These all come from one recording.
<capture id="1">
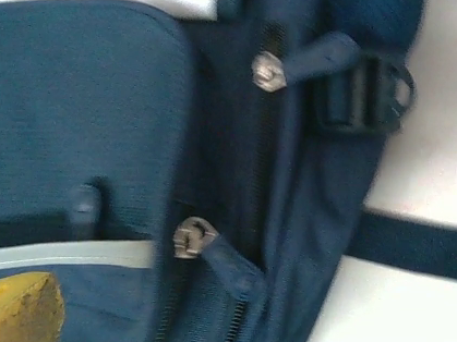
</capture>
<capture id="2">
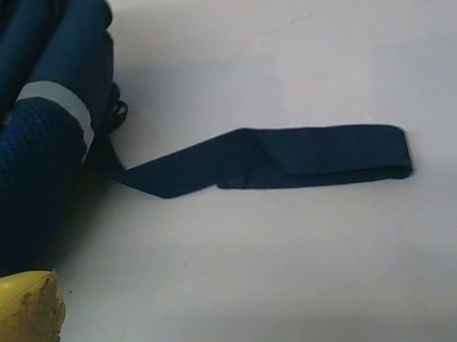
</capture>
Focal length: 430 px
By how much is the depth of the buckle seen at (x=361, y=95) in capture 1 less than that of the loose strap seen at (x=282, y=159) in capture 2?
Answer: 7.4 cm.
